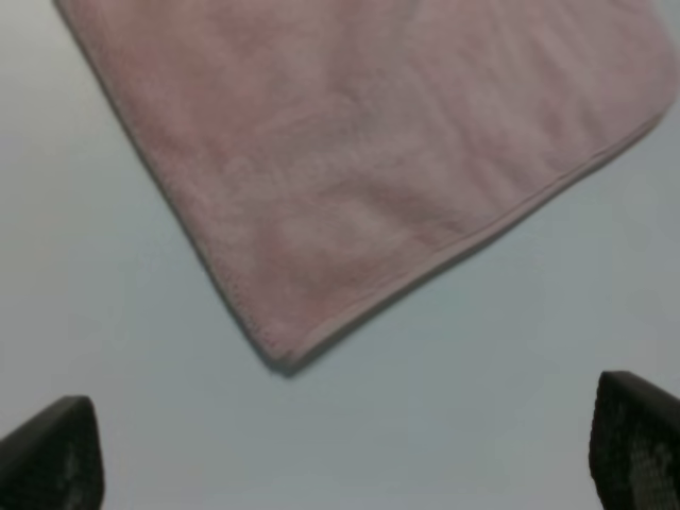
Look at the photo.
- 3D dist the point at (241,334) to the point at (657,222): 26.8 cm
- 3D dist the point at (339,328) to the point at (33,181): 15.6 cm
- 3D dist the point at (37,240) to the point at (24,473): 23.0 cm
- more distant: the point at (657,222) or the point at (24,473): the point at (657,222)
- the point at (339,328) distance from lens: 32.1 cm
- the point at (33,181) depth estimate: 29.3 cm
